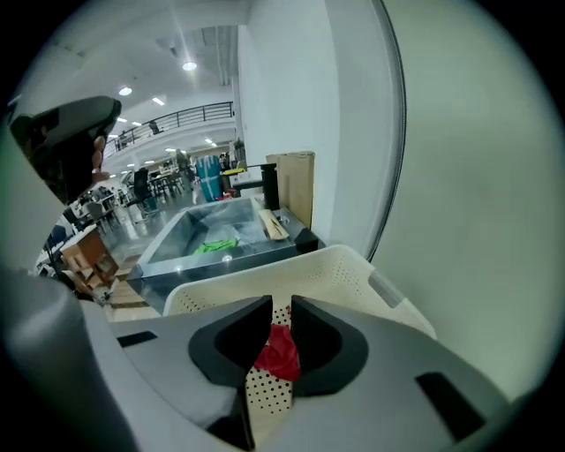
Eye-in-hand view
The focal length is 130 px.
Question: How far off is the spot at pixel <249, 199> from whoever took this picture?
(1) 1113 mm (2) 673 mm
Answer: (2) 673 mm

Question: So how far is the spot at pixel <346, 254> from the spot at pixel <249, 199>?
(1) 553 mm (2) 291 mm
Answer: (1) 553 mm

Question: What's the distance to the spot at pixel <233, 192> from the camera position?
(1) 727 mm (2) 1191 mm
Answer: (2) 1191 mm

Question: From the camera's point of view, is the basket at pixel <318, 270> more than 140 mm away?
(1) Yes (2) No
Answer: (1) Yes

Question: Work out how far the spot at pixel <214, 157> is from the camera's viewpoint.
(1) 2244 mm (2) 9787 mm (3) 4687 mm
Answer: (1) 2244 mm

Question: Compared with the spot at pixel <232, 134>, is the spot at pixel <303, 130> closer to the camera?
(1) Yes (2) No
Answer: (1) Yes

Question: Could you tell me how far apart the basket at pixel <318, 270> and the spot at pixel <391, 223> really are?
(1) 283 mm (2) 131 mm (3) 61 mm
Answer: (1) 283 mm

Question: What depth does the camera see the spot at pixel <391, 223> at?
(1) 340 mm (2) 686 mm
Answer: (1) 340 mm

